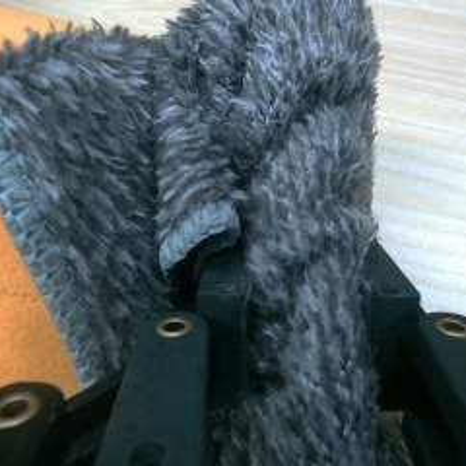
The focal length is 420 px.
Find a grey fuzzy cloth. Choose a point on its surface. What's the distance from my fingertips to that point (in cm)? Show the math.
Where the fingertips would meet: pixel (287, 257), depth: about 11.2 cm
Grey fuzzy cloth: pixel (169, 146), depth: about 9.1 cm
Ahead = object depth - fingertip depth = 9.1 - 11.2 = -2.1 cm
Right of the fingertips: about -2.7 cm
Down from the fingertips: about -2.5 cm
Straight-line distance = sqrt(ahead^2 + right^2 + down^2) = sqrt((-2.1)^2 + (-2.7)^2 + (-2.5)^2) = 4.2 cm
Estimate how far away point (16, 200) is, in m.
0.085
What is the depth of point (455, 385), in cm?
5.7
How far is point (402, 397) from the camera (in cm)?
7.6
